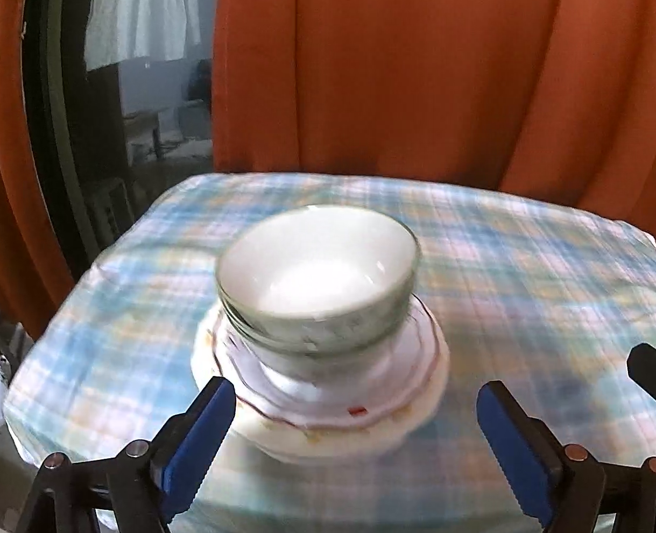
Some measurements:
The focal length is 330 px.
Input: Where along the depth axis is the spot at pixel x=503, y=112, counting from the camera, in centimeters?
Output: The depth is 51.9 centimeters.
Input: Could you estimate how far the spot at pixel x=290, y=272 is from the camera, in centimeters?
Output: I'd estimate 23.4 centimeters.
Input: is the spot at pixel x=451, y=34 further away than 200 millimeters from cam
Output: Yes
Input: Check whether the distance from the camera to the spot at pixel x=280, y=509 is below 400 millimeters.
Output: Yes
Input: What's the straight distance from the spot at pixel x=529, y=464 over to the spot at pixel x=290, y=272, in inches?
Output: Roughly 7.7 inches in a straight line.
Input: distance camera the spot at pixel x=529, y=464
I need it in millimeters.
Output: I'd say 61 millimeters.
